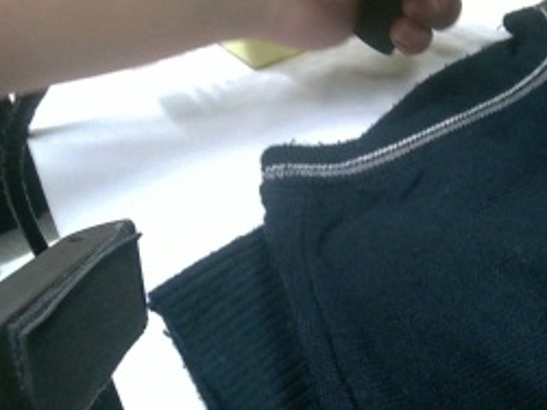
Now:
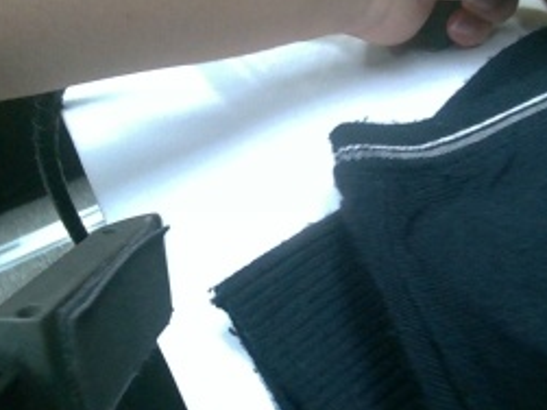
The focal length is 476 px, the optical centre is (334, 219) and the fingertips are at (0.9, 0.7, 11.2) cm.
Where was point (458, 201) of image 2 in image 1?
[368, 213]
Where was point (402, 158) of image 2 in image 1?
[321, 175]
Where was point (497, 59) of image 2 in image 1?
[423, 86]
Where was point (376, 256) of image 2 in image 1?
[288, 262]
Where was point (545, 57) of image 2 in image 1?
[464, 83]
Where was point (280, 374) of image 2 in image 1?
[202, 367]
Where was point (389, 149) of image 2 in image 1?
[310, 168]
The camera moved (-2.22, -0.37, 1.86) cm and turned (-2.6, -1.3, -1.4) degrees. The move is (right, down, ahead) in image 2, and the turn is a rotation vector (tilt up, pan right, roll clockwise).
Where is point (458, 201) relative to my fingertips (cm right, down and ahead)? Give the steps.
In image 1: (368, 213)
Lens distortion: small
Without the rotation = (368, 213) rotated by (2.6, 1.3, 1.4) degrees = (379, 192)
Shift in x = 379 - 458 = -79 px
Pixels from centre = 379 - 334 = 45 px
Depth = (focal length * move right - pixels from centre * move ahead) / shift = (476 * (-2.22) - 45 * 1.86) / (-79) = (-1056.72 - 83.7) / (-79) = -1140.42 / (-79) = 14.4 cm
Right of the camera = (x - centre x) * depth / focal length = (458 - 334) * 14.4 / 476 = 3.8 cm
Down from the camera = (y - centre y) * depth / focal length = (201 - 219) * 14.4 / 476 = -0.5 cm
From the fingertips = (right, down, depth) - fingertips = (3.8, -0.5, 14.4) - (0.9, 0.7, 11.2) = (2.9, -1.2, 3.2) cm
Between the fingers? no
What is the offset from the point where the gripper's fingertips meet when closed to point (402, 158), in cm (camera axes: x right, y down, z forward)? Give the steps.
In image 1: (321, 175)
Lens distortion: small
Without the rotation = (321, 175) rotated by (2.6, 1.3, 1.4) degrees = (333, 153)
Shift in x = 333 - 402 = -69 px
Pixels from centre = 333 - 334 = -1 px
Depth = (focal length * move right - pixels from centre * move ahead) / shift = (476 * (-2.22) - (-1) * 1.86) / (-69) = (-1056.72 - (-1.86)) / (-69) = -1054.86 / (-69) = 15.3 cm
Right of the camera = (x - centre x) * depth / focal length = (402 - 334) * 15.3 / 476 = 2.2 cm
Down from the camera = (y - centre y) * depth / focal length = (158 - 219) * 15.3 / 476 = -2.0 cm
From the fingertips = (right, down, depth) - fingertips = (2.2, -2.0, 15.3) - (0.9, 0.7, 11.2) = (1.3, -2.7, 4.1) cm
Between the fingers? no
